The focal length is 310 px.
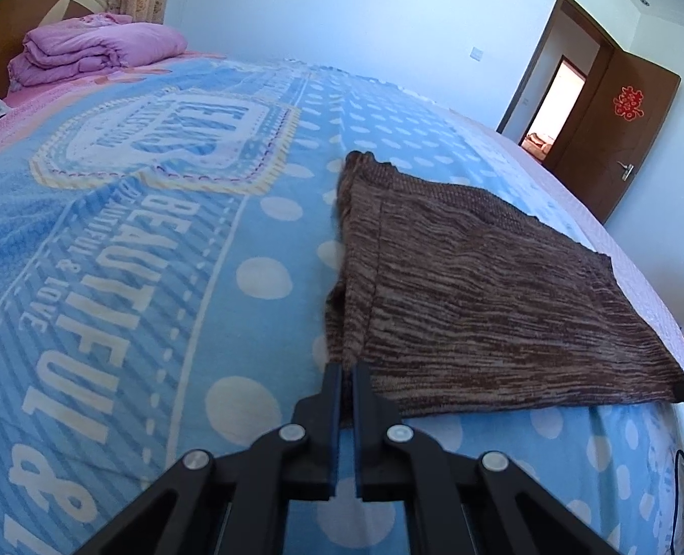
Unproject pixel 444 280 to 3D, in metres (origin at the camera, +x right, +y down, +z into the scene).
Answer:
(0.065, 0.002, 0.189)

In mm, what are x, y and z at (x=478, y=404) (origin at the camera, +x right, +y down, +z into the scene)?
(68, 63, 134)

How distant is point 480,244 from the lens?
0.232m

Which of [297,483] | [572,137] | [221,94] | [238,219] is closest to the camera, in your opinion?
[297,483]

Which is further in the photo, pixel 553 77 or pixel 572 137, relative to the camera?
pixel 553 77

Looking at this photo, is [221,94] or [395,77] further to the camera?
[395,77]

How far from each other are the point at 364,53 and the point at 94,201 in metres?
2.136

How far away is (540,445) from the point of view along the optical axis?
128 millimetres

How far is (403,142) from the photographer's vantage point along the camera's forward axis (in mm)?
447

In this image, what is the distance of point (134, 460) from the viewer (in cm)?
7.8

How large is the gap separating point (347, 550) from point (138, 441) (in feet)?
0.281

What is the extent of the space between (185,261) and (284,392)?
89 millimetres

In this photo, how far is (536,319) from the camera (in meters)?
0.186

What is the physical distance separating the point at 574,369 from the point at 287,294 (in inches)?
7.62

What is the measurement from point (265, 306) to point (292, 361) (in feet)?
0.106

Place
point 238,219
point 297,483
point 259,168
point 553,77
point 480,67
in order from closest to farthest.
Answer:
point 297,483 < point 238,219 < point 259,168 < point 480,67 < point 553,77

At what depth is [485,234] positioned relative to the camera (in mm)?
246

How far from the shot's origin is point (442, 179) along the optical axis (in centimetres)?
37.4

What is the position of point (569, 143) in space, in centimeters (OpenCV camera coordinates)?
(205.5, -126.8, 206.2)

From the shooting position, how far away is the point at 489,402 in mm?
136

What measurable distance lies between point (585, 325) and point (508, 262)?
0.287 ft

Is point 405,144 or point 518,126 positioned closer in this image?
point 405,144

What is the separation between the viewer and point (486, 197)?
28.5cm
